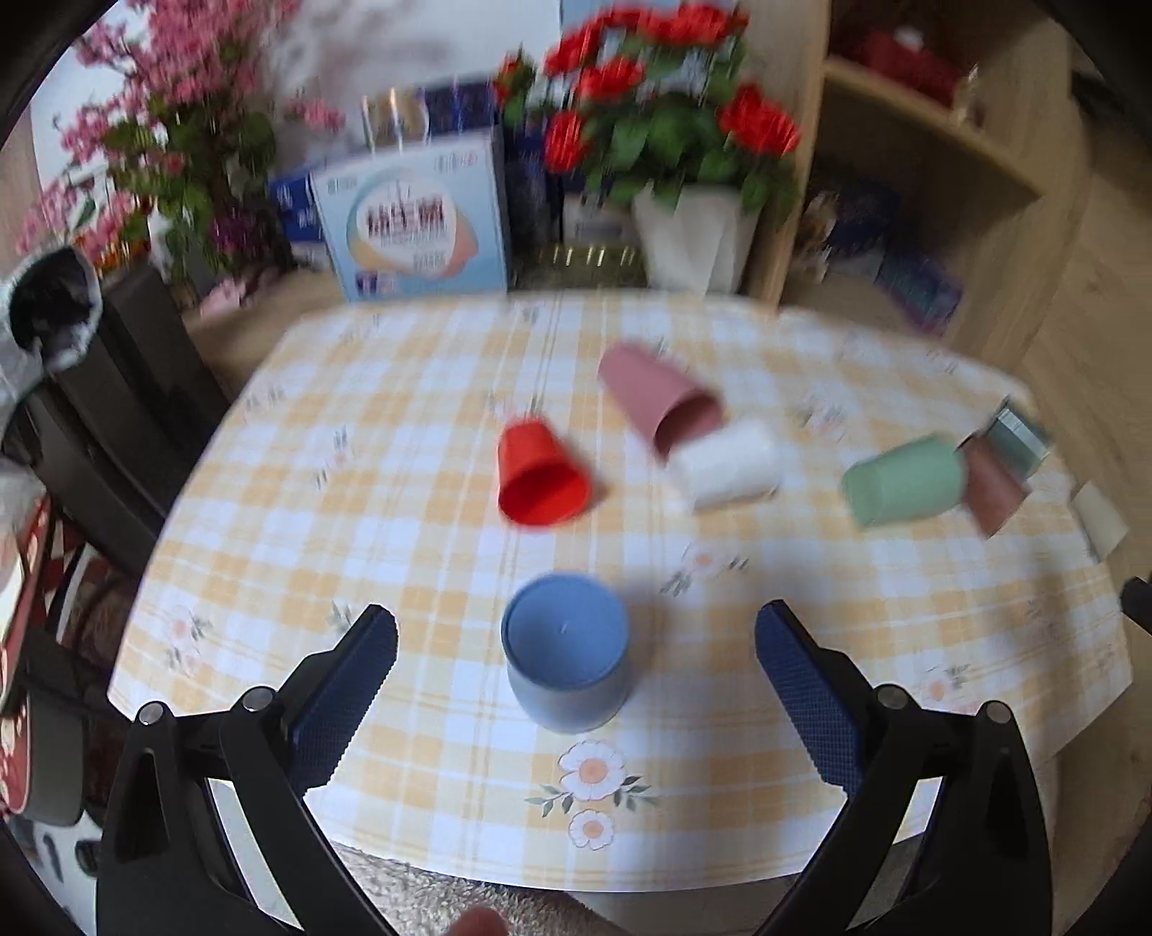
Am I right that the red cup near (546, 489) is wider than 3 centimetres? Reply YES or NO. YES
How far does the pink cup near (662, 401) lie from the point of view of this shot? 32.0 centimetres
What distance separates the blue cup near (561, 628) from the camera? 17.9 centimetres
